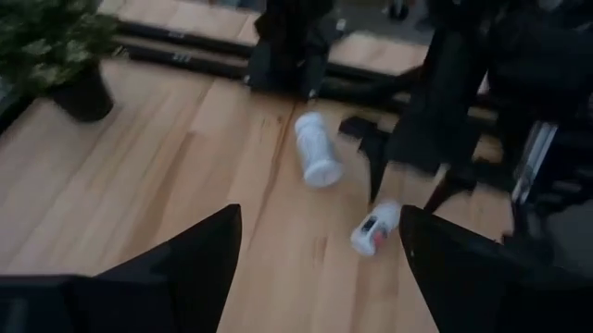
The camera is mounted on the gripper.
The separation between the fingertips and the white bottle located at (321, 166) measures 0.265 meters.
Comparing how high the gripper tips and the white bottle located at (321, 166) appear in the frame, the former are lower.
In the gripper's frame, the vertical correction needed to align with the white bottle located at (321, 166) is 0.069 meters down.
